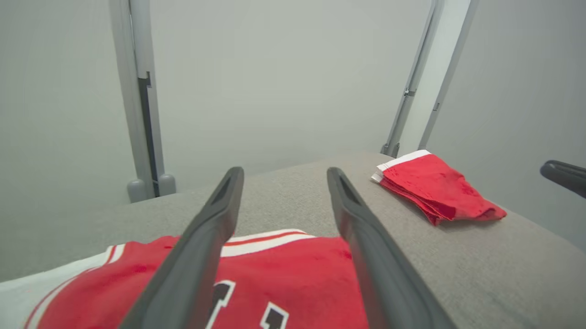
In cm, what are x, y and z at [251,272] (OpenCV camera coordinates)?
(-2.5, 7.0, 13.6)

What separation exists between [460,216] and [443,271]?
0.321 feet

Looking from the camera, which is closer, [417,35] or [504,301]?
[504,301]

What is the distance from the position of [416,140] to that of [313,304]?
1.11 meters

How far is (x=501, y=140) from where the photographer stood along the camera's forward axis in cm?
81.5

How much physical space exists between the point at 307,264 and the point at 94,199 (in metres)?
0.60

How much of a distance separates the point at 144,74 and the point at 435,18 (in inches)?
41.94

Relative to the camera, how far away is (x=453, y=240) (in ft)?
1.02

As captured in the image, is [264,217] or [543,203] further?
[543,203]

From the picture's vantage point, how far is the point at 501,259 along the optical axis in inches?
11.52

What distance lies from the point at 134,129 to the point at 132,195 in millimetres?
173

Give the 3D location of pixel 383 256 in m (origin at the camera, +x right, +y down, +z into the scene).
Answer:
(0.026, 0.028, 0.064)

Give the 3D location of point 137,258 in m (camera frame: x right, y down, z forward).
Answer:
(-0.120, 0.077, 0.169)

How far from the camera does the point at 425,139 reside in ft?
3.43

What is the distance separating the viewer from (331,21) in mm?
662

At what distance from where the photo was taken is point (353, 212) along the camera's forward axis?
0.08 meters

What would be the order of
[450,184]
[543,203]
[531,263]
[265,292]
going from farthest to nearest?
1. [543,203]
2. [450,184]
3. [531,263]
4. [265,292]

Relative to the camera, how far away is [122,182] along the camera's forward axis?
0.54 metres

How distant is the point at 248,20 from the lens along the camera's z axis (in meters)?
0.53

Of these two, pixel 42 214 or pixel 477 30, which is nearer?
pixel 42 214

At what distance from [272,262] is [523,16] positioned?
1.09 m

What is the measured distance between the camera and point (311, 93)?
0.74 metres

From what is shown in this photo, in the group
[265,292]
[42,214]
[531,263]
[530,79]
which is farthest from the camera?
[530,79]
